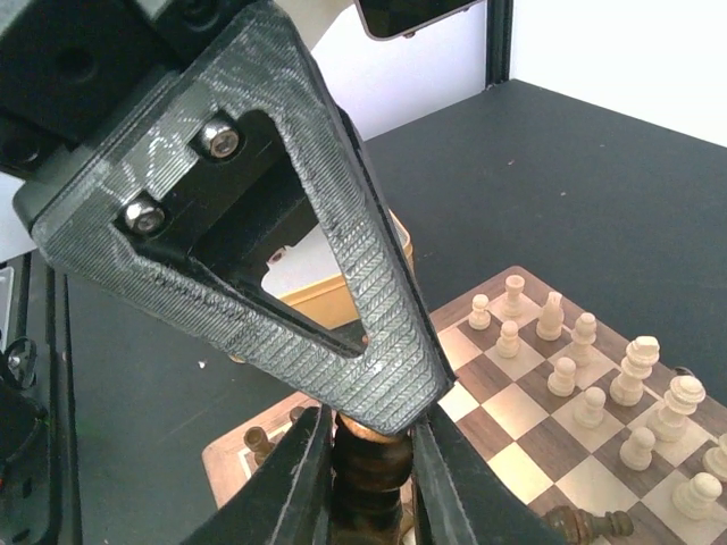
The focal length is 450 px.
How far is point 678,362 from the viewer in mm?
313

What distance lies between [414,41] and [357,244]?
691 millimetres

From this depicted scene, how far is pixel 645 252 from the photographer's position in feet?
1.301

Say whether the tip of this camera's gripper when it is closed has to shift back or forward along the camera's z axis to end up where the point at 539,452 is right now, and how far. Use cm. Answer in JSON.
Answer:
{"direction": "forward", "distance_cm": 16.6}

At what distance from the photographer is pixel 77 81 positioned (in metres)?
0.081

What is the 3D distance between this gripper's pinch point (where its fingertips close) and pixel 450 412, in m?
0.210

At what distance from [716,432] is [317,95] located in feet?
0.988

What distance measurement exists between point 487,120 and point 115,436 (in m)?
0.586

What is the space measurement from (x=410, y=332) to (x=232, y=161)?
49 mm

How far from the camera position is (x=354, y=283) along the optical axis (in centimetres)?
8.4

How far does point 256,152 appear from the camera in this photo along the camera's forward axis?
9.1 centimetres

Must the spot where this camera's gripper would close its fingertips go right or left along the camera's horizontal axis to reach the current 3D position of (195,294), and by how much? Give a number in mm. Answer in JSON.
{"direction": "left", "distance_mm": 34}

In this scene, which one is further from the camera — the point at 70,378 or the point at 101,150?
the point at 70,378

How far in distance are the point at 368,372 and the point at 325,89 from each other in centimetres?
5.6

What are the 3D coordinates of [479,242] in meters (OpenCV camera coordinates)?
(0.120, -0.031, 0.443)

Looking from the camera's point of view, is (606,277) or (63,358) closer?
(606,277)

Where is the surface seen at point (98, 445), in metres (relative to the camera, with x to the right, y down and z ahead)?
(-0.204, 0.135, 0.345)

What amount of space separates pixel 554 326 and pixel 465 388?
3.03 inches

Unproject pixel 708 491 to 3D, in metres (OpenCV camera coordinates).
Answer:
(0.168, 0.104, 0.211)

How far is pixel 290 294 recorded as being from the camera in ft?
1.146

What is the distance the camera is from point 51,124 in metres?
0.083

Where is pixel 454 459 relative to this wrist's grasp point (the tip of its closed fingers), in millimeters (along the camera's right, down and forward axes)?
(12, -6, -29)

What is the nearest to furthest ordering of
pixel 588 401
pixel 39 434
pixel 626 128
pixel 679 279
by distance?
1. pixel 588 401
2. pixel 39 434
3. pixel 679 279
4. pixel 626 128

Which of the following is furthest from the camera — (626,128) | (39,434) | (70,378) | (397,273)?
(626,128)

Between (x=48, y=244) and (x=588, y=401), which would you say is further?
(x=588, y=401)

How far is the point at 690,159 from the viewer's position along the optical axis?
0.490 meters

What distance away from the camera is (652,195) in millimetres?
453
